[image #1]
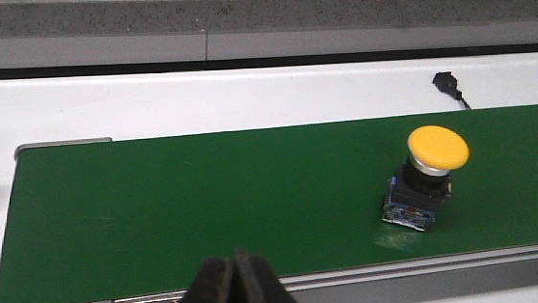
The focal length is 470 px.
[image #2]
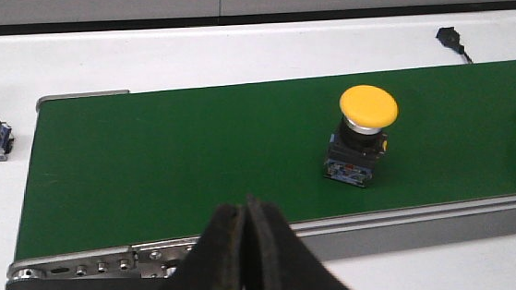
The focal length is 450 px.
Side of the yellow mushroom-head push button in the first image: right.
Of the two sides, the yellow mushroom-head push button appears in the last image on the right.
